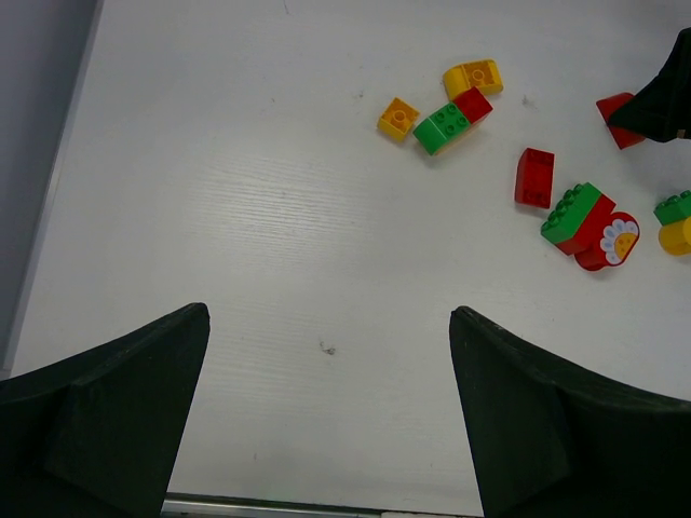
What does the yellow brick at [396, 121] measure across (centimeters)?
3.2 cm
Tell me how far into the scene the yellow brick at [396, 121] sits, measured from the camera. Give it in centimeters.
43.2 cm
